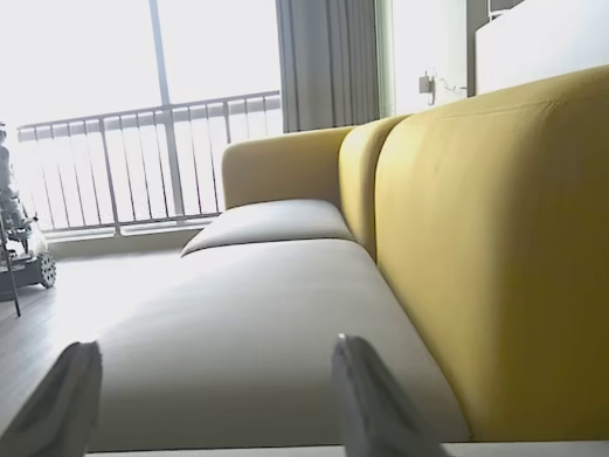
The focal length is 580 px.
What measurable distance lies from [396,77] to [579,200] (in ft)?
7.406

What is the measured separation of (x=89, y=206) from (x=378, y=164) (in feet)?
8.146

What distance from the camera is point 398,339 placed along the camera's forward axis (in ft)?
2.708

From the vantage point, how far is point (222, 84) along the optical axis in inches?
134.32

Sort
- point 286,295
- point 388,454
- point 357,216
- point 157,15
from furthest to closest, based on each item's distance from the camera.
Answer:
point 157,15
point 357,216
point 286,295
point 388,454

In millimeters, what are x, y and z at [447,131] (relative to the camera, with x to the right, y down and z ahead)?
(197, -135, 870)

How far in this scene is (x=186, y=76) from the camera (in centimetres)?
340.0

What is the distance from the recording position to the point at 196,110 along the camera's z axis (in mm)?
3420

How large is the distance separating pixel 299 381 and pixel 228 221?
1475 millimetres

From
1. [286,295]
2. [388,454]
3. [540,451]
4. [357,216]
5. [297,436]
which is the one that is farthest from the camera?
[357,216]

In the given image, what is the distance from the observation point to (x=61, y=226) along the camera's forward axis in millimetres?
3517

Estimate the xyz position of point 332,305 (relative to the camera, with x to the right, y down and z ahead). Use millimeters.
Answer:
(45, 127, 969)

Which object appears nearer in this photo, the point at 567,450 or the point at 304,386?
the point at 567,450

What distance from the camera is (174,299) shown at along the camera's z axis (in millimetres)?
1093

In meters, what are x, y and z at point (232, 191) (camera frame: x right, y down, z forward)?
(-0.334, -0.171, 2.704)

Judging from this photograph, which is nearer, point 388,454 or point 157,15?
point 388,454

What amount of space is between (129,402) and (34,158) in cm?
318.3

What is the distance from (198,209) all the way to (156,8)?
118.9 centimetres

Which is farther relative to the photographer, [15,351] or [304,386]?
[15,351]

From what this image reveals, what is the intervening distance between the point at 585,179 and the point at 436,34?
1.576 m

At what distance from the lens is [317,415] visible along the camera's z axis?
0.660 metres

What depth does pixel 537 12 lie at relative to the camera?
1.294 m

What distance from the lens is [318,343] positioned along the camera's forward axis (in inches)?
31.63
